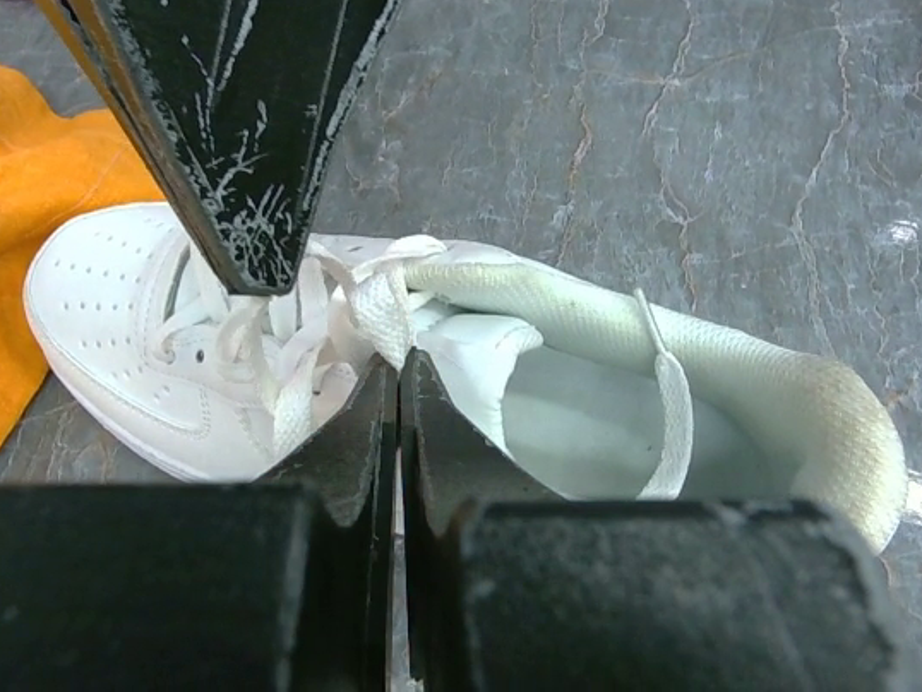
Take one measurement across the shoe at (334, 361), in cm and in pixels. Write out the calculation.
Actual size ≈ 26.1 cm
Edges: (31, 324), (895, 430)
Apparent size = √((895 − 31)² + (430 − 324)²) = 870 px
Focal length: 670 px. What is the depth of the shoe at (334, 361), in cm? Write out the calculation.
Depth = focal length × actual size / apparent size = 670 × 26.1 / 870 = 20.1 cm
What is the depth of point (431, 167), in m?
0.30
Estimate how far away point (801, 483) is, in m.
0.15
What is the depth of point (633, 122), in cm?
29.8
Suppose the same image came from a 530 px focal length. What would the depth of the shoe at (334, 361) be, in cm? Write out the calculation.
Depth = focal length × actual size / apparent size = 530 × 26.1 / 870 = 15.9 cm
